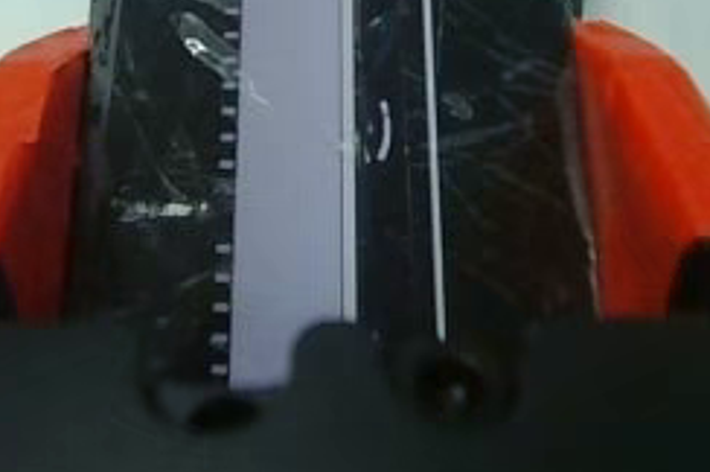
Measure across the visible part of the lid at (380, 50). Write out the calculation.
Real size ≈ 6.1 cm
Edges: (94, 34), (567, 62)
Size in the image = √((567 − 94)² + (62 − 34)²) = 474 px
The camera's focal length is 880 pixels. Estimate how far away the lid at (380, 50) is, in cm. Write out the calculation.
Depth = focal length × real size / size in the image = 880 × 6.1 / 474 = 11.3 cm
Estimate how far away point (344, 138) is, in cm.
10.7
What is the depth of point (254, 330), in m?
0.099
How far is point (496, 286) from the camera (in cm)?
10.1
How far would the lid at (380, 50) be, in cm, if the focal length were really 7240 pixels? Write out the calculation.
Depth = focal length × real size / size in the image = 7240 × 6.1 / 474 = 93.2 cm
